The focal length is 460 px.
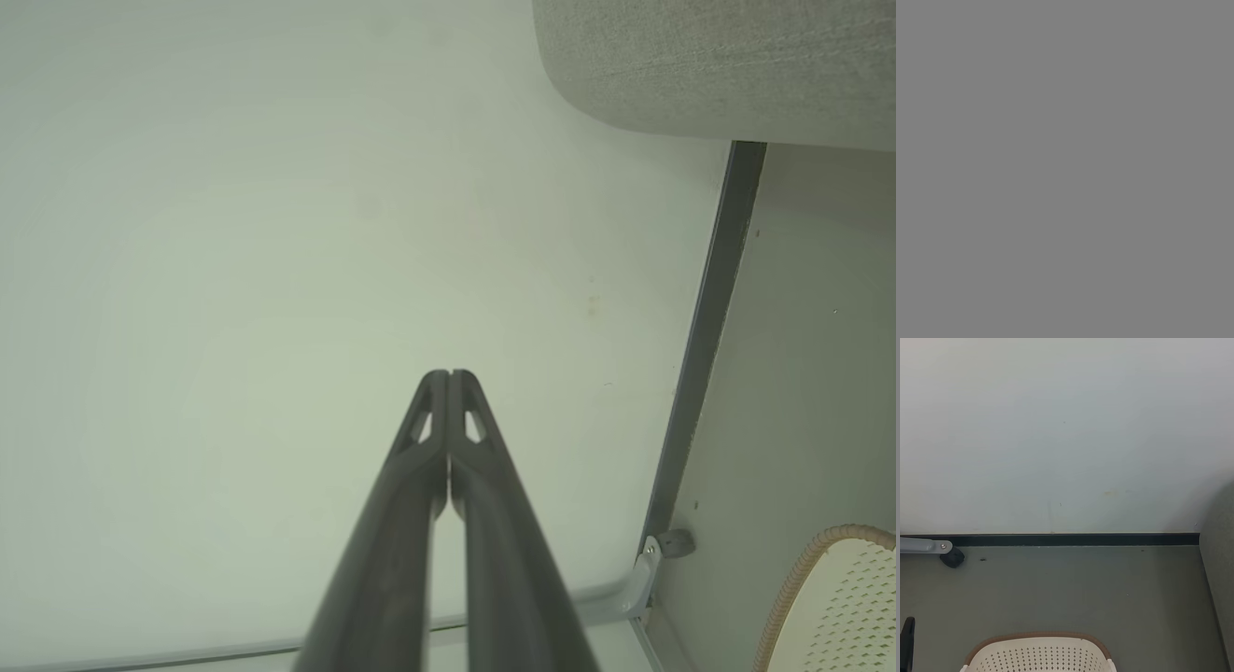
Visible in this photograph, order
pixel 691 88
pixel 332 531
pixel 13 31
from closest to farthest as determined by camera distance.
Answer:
pixel 691 88 → pixel 13 31 → pixel 332 531

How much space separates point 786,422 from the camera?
55.4 cm

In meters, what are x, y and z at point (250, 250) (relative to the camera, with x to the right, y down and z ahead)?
(-0.227, -0.097, 0.535)

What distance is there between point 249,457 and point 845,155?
0.81 meters

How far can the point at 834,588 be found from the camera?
367 mm

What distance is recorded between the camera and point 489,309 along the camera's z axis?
0.60m

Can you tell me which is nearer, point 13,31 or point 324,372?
point 13,31

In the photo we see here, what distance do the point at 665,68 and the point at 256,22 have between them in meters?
0.39

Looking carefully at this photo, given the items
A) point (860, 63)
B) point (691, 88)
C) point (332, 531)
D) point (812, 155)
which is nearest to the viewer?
point (860, 63)

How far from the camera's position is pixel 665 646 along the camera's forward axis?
0.81 meters

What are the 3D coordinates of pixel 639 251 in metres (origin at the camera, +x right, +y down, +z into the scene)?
(0.249, -0.111, 0.593)

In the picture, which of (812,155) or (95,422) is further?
(95,422)

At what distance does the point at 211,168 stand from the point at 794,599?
71.6 centimetres

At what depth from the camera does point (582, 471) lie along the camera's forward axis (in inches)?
29.26

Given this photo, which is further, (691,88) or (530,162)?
(530,162)

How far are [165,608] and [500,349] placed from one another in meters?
0.72

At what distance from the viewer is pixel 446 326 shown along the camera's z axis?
607 mm

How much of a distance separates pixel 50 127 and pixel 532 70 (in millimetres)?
484

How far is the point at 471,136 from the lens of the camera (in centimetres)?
51.4

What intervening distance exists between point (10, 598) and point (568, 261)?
100.7 cm

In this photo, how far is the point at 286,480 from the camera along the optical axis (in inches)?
26.59

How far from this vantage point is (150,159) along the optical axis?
47.9cm

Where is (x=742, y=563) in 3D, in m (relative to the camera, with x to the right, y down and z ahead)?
(0.446, 0.344, 0.634)
